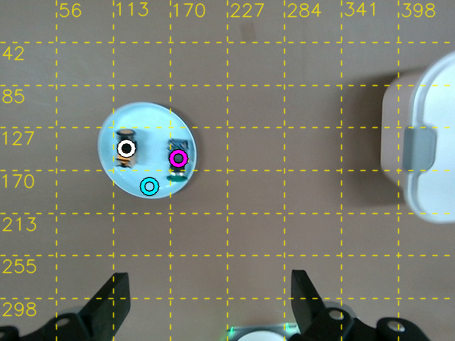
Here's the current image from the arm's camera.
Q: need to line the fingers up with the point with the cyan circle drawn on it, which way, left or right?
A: left
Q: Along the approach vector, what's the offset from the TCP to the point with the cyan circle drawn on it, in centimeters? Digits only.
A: 39.4
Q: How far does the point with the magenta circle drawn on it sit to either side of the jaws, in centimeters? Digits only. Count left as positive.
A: 8.6
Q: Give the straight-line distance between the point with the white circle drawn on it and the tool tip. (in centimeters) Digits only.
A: 39.5
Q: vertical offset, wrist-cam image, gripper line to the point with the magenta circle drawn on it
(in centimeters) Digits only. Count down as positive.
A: -5.9
